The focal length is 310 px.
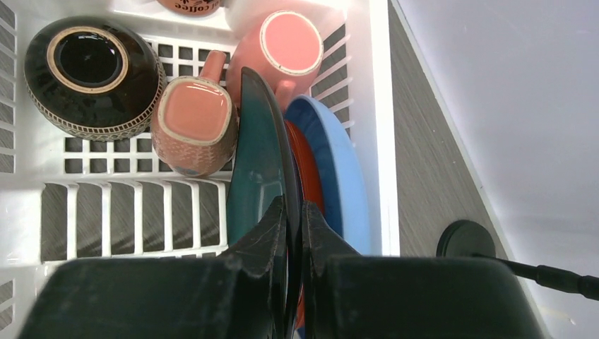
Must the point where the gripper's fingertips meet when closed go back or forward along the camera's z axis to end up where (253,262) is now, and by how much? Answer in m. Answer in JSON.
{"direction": "back", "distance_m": 0.075}

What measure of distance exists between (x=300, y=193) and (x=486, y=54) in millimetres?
388

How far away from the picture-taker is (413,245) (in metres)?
0.429

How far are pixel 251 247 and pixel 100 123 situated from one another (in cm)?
23.8

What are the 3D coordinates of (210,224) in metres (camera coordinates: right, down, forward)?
(-0.098, 0.058, 0.328)

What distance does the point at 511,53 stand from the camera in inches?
14.60

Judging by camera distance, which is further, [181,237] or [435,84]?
[435,84]

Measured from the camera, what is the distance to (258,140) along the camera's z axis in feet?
0.635

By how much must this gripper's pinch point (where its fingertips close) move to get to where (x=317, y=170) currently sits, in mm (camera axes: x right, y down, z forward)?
(13, -17, 38)

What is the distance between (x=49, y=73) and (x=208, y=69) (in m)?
0.121

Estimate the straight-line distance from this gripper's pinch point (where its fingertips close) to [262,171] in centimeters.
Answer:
4.7

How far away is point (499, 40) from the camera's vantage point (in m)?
0.374

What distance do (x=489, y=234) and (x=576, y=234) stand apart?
0.336ft

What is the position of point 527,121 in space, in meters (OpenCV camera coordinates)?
(0.295, -0.064, 0.395)

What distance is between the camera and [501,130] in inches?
16.93

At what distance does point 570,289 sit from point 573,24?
11.05 inches

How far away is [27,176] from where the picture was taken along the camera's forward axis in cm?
27.1

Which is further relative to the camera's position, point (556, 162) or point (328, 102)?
point (556, 162)

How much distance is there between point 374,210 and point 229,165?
5.91 inches

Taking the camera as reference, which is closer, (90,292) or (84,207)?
(90,292)

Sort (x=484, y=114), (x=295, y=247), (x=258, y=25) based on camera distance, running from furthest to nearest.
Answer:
1. (x=484, y=114)
2. (x=258, y=25)
3. (x=295, y=247)

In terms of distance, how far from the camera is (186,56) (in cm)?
32.0

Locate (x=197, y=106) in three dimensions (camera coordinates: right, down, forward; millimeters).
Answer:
(-75, -46, 219)

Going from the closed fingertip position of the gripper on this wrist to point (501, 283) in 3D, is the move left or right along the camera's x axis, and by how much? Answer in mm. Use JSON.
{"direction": "right", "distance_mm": 25}

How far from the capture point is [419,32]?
1.485ft

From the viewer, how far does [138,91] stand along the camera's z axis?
0.841 feet

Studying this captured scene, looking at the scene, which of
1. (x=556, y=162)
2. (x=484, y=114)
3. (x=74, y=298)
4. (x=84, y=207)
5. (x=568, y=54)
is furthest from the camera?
(x=484, y=114)
